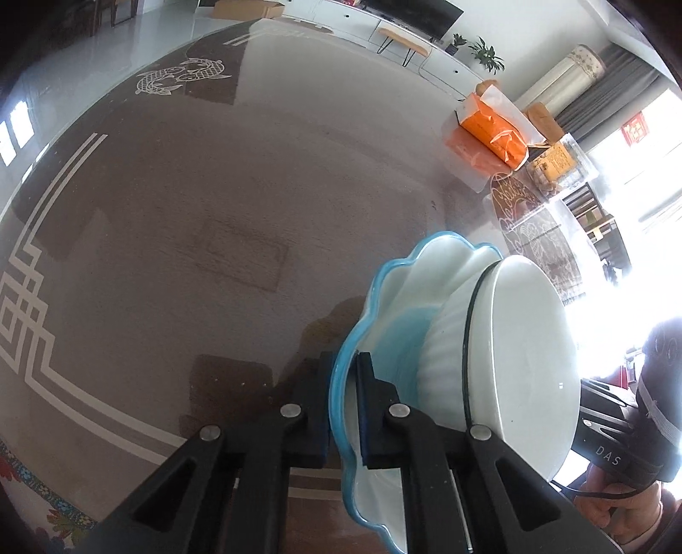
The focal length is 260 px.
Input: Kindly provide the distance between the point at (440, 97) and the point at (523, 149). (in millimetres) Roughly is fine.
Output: 185 millimeters
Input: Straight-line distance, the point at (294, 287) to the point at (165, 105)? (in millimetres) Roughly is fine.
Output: 204 millimeters
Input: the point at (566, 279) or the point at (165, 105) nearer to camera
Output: The point at (165, 105)
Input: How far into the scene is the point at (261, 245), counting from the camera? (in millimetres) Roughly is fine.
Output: 141 millimeters
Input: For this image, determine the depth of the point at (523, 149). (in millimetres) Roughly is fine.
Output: 343 millimeters
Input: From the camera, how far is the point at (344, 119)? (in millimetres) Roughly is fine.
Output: 214 millimeters
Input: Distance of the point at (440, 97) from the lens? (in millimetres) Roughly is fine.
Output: 376 millimeters
